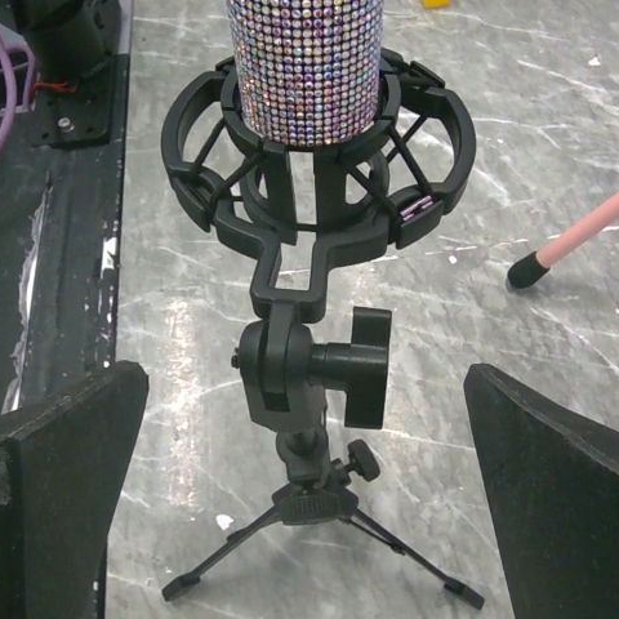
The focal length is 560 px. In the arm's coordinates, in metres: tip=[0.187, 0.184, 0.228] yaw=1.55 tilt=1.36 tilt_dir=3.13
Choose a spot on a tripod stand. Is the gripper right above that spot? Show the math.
Tripod stand: pixel (290, 368)
Spot straight below the gripper: (300, 377)
Gap right in the image ≈ -0.001 m
Gap up in the image ≈ -0.006 m
Image right, in the arm's axes = (cos(yaw), sin(yaw)) = (cos(1.55), sin(1.55)) = (0.021, 1.000)
Image up, in the arm's axes = (-sin(yaw), cos(yaw)) = (-1.000, 0.021)
Move = gap right · image right + gap up · image up = -0.001 · (0.021, 1.000) + (-0.006) · (-1.000, 0.021) = (0.006, -0.001) m
Target = tip + move = (0.187, 0.184) + (0.006, -0.001) = (0.193, 0.183) m
Length of the move = √(0.006² + (-0.001)²) = 0.006 m
Lined up (within 0.02 m)? 0.006 < 0.02, so yes
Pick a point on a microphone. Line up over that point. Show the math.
Microphone: pixel (306, 41)
Spot straight below the gripper: (300, 377)
Gap right in the image ≈ 0.005 m
Gap up in the image ≈ 0.060 m
Image right, in the arm's axes = (cos(yaw), sin(yaw)) = (cos(1.55), sin(1.55)) = (0.021, 1.000)
Image up, in the arm's axes = (-sin(yaw), cos(yaw)) = (-1.000, 0.021)
Move = gap right · image right + gap up · image up = 0.005 · (0.021, 1.000) + 0.060 · (-1.000, 0.021) = (-0.060, 0.006) m
Target = tip + move = (0.187, 0.184) + (-0.060, 0.006) = (0.127, 0.190) m
Length of the move = √((-0.060)² + 0.006²) = 0.060 m
Already lined up (within 0.02 m)? 0.060 ≥ 0.02, so no
